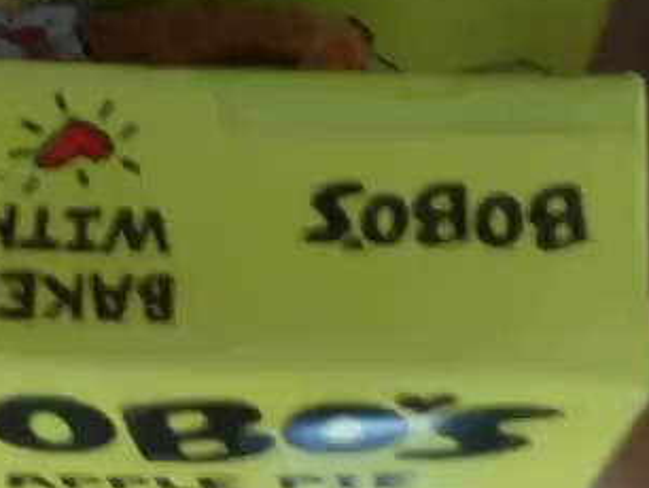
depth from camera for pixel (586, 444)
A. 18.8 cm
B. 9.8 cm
A
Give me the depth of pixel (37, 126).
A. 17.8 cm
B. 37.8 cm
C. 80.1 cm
A
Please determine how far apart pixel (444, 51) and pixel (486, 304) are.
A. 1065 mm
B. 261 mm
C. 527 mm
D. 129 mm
D
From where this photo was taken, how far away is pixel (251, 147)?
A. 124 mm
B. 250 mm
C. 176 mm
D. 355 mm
C
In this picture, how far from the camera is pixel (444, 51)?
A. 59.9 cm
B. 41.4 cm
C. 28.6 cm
C
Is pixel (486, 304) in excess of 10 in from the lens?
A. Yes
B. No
B
